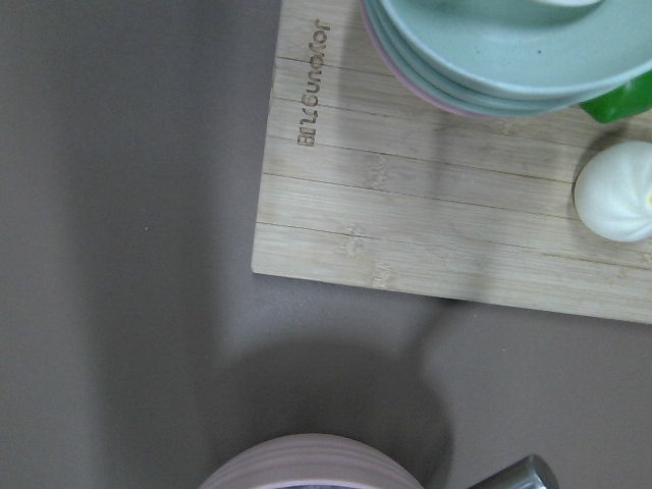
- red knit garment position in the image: Not visible
